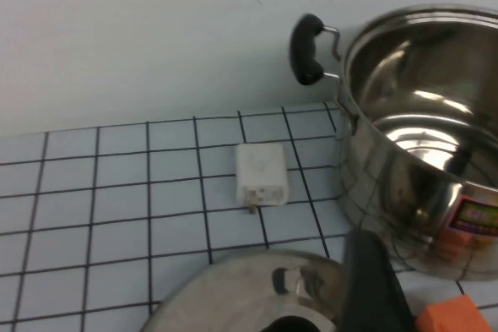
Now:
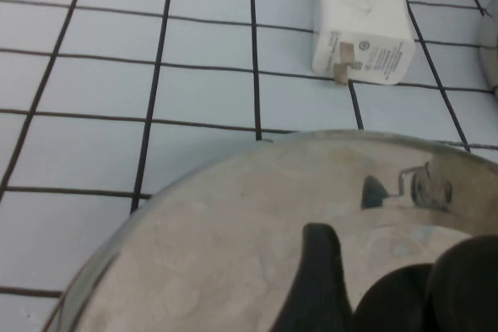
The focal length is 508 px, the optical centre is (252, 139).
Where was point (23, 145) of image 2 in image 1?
[90, 284]
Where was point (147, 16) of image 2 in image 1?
[138, 185]
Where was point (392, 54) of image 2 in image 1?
[278, 192]
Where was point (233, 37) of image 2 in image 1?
[189, 189]
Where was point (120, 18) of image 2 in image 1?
[122, 190]
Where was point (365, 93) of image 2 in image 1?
[267, 213]
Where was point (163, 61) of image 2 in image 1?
[152, 215]
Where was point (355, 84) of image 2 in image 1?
[262, 208]
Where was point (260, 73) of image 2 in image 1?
[207, 212]
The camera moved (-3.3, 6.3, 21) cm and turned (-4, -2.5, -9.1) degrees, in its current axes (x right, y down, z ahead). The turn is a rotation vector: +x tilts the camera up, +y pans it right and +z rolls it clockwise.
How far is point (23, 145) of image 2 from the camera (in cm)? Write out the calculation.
In image 1: (90, 284)
Lens distortion: small
Corrected for the turn = (90, 284) rotated by (4, 2.5, 9.1) degrees = (99, 220)
Shift in x = 99 - 23 = 76 px
Pixels from centre = 99 - 252 = -153 px
Depth = (focal length * move right - pixels from centre * move ahead) / shift = (508 * (-3.3) - (-153) * 21) / 76 = (-1676.4 - (-3213)) / 76 = 1536.6 / 76 = 20.2 cm
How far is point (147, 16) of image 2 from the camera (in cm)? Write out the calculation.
In image 1: (138, 185)
Lens distortion: small
Corrected for the turn = (138, 185) rotated by (4, 2.5, 9.1) degrees = (158, 133)
Shift in y = 133 - 16 = 117 px
Pixels from centre = 133 - 139 = -6 px
Depth = (focal length * move down - pixels from centre * move ahead) / shift = (508 * 6.3 - (-6) * 21) / 117 = (3200.4 - (-126)) / 117 = 3326.4 / 117 = 28.4 cm
